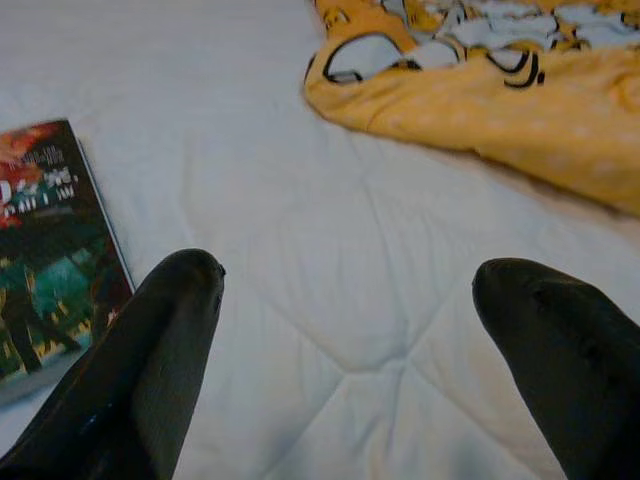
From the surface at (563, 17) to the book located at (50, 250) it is 26 inches.
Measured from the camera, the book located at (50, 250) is 9 inches away.
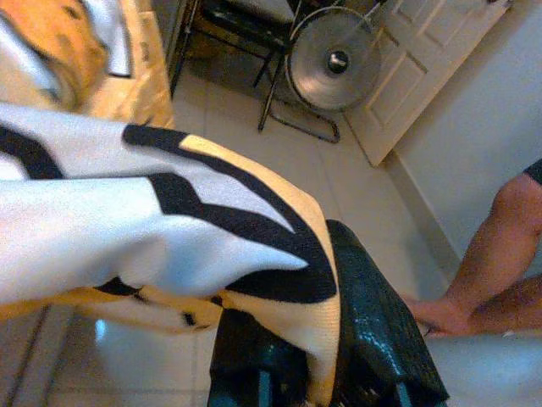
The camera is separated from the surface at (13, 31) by 9 inches.
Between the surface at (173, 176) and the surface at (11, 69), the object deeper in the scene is the surface at (11, 69).
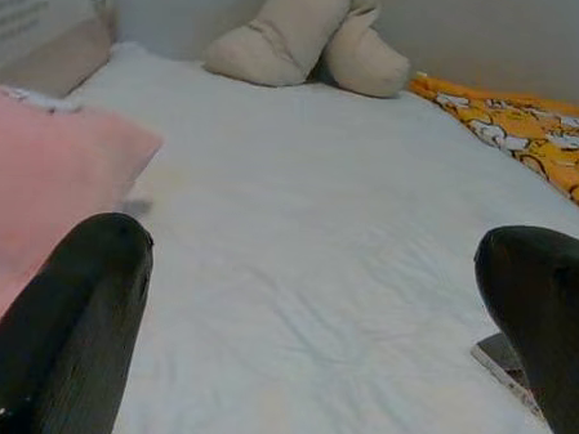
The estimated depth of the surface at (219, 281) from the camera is 18 inches.
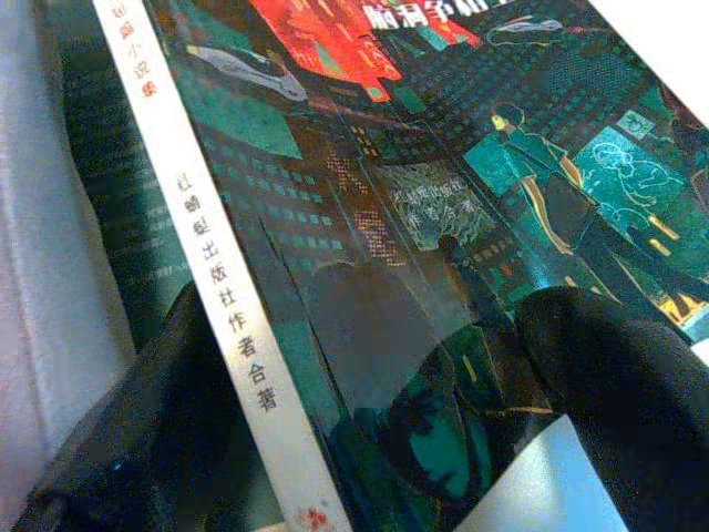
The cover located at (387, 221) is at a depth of 4 inches.
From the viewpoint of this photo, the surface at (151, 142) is 3 inches away.
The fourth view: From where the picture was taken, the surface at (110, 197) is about 4 inches away.
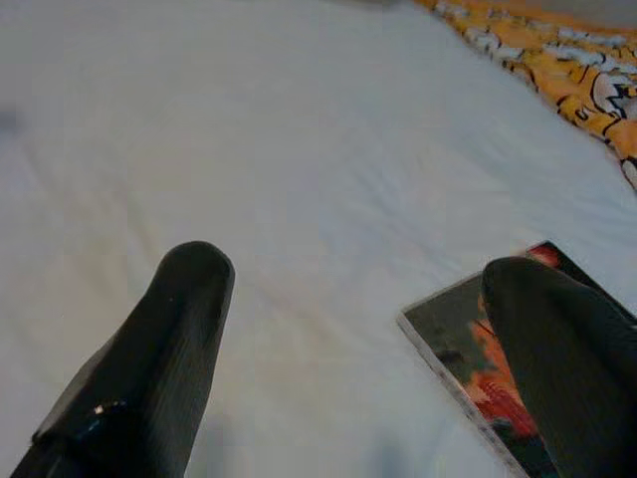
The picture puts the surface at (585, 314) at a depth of 3 inches.
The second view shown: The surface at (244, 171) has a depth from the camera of 3 inches.
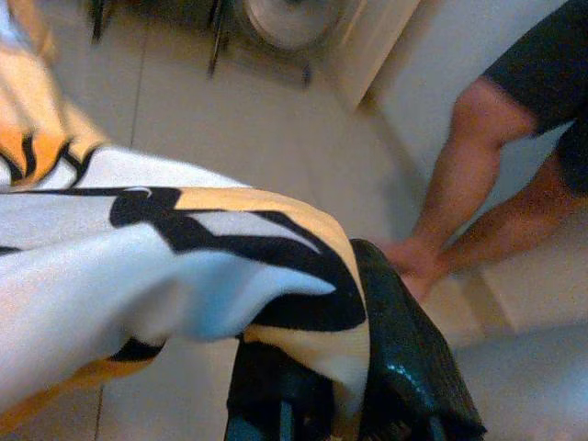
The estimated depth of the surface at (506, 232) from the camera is 36 inches.
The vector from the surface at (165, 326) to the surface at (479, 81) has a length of 35 inches.
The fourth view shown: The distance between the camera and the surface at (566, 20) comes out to 6 inches.
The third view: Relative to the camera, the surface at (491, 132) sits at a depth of 43 inches.
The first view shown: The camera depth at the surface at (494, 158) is 12 inches.
